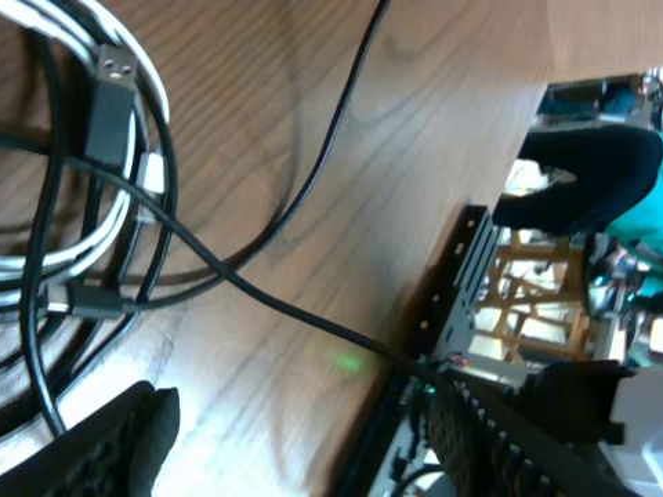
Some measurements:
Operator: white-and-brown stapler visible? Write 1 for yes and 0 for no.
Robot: 0
